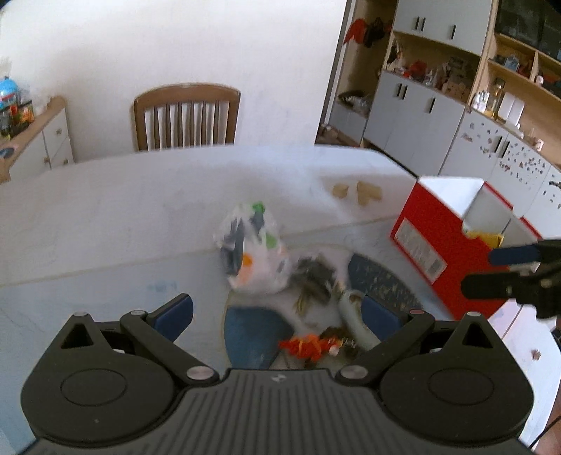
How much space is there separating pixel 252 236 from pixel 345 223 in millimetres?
196

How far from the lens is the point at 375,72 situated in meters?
2.52

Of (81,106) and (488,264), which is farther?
(81,106)

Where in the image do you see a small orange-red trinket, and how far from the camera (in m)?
[307,345], 0.221 m

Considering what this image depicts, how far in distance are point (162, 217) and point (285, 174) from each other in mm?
250

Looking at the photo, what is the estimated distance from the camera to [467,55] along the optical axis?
4.529 ft

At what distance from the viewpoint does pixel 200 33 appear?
82.9 centimetres

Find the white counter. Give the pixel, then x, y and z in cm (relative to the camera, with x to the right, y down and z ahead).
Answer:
[123,210], at (-23.6, -3.6, 34.8)

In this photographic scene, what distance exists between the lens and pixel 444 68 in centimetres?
177.3

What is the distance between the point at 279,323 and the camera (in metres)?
0.26

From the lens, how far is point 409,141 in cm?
210.4

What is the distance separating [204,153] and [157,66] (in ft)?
2.40

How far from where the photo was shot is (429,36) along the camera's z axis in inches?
59.74

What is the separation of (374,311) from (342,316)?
17.3 centimetres

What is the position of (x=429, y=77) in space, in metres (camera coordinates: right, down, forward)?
(1.520, -1.579, 1.954)

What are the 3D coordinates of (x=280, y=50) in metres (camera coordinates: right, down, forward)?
(0.009, -0.876, 1.026)

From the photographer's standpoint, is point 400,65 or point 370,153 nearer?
point 370,153

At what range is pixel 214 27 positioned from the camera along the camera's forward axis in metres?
0.83

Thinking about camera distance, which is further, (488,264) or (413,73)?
(413,73)

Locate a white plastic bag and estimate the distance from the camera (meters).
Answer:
[254, 259], 0.261 meters
